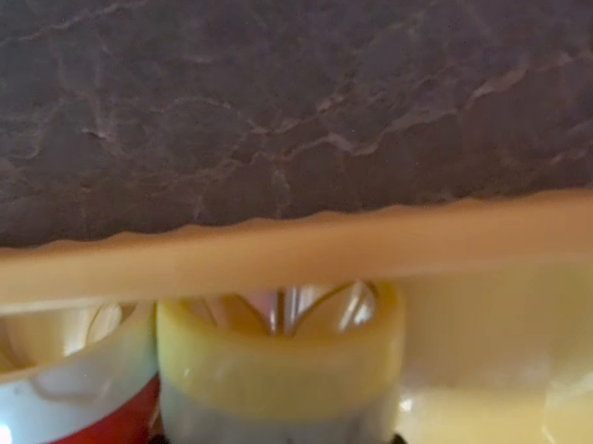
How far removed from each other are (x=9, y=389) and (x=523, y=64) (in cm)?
12.0

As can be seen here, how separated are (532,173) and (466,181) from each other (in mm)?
15

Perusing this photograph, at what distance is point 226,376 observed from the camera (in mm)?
70

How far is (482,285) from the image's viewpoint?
0.361ft

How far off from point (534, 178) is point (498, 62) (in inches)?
1.08

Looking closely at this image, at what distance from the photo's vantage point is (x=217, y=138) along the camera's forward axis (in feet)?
0.348

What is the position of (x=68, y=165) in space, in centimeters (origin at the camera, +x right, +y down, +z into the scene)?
(-5.8, -1.3, 10.7)

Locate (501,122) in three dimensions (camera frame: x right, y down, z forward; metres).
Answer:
(0.048, -0.022, 0.106)

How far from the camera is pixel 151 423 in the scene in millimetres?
81

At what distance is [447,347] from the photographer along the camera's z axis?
0.113m

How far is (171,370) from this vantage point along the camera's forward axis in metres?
0.075

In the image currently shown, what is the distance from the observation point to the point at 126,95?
10.4 centimetres

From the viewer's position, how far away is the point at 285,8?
10.1cm

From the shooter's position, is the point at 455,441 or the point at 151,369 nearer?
the point at 151,369

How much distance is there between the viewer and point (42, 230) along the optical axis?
110 millimetres

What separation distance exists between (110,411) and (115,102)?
6.7 cm

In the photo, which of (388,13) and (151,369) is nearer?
(151,369)

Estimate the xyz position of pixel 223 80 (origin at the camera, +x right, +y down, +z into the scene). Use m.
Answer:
(-0.018, -0.032, 0.104)

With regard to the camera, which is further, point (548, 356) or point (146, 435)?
point (548, 356)

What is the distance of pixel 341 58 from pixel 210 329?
6.6cm

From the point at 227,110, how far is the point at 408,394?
3.24 inches
